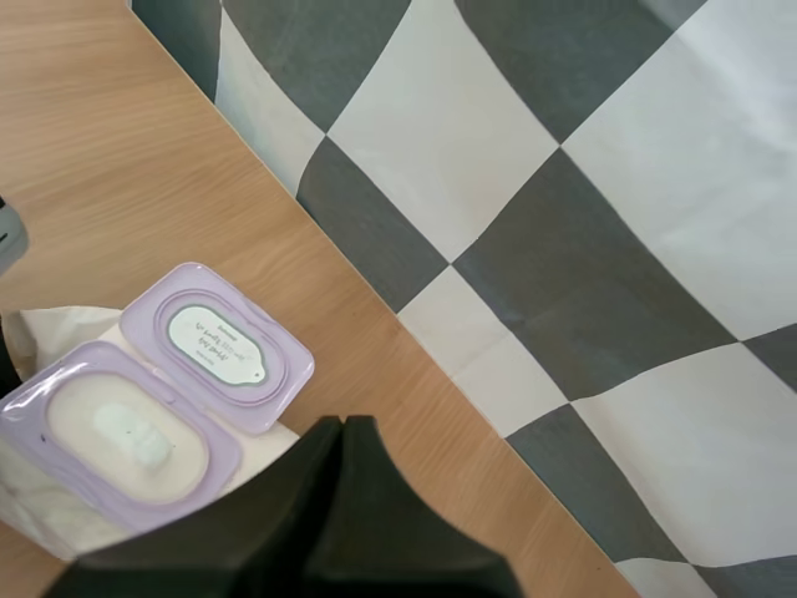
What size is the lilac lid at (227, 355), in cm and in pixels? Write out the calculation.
True size ≈ 11.0 cm
Opposite edges: (148, 290), (287, 404)
Size in the image = √((287 − 148)² + (404 − 290)²) = 180 px
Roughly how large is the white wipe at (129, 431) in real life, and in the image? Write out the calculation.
True size ≈ 4.3 cm
Opposite edges: (100, 408), (165, 460)
Size in the image = √((165 − 100)² + (460 − 408)²) = 83 px
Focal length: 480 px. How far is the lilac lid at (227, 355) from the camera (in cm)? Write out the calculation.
Distance from the camera = focal length × true size ÷ size in the image = 480 × 11.0 ÷ 180 = 29.3 cm
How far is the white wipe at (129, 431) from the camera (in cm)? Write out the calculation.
Distance from the camera = focal length × true size ÷ size in the image = 480 × 4.3 ÷ 83 = 24.9 cm
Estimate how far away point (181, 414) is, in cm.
26.6
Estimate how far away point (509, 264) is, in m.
0.375
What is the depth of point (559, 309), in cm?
36.1
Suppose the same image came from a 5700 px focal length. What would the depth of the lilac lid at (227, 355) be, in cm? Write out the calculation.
Distance from the camera = focal length × true size ÷ size in the image = 5700 × 11.0 ÷ 180 = 348.3 cm
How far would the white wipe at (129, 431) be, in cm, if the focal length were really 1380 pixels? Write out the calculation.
Distance from the camera = focal length × true size ÷ size in the image = 1380 × 4.3 ÷ 83 = 71.5 cm
